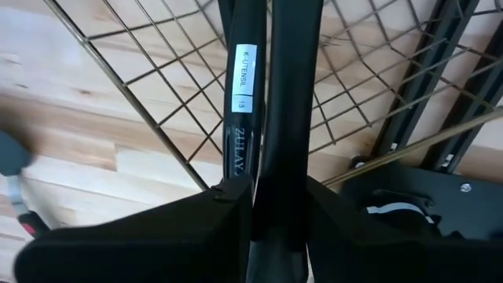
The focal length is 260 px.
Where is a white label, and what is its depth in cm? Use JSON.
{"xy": [245, 60], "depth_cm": 14.5}
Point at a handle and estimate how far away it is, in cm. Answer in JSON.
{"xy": [30, 220], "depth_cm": 35.6}
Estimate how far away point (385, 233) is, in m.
0.061
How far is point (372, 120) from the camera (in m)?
0.259
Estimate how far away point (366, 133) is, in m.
0.267
